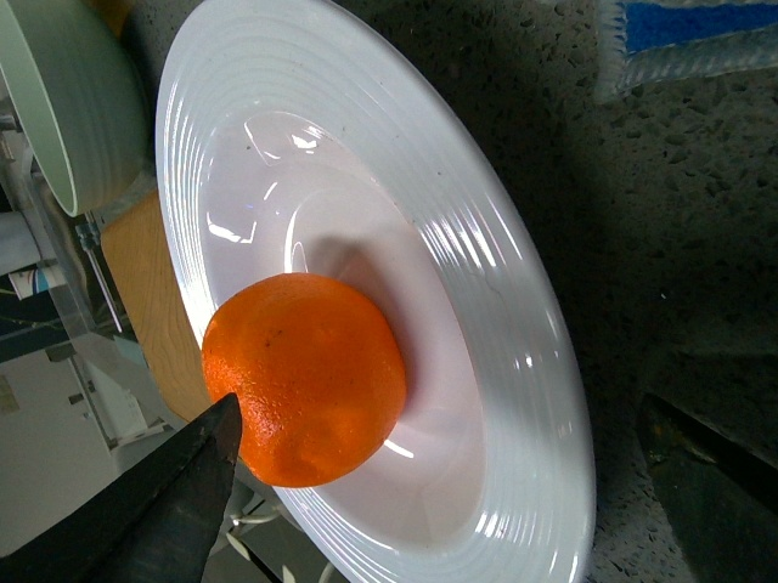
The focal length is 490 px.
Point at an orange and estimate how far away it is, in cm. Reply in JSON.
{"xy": [306, 351], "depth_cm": 14.3}
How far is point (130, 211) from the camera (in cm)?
36.1
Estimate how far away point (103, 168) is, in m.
0.27
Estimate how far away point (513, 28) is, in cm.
10.6
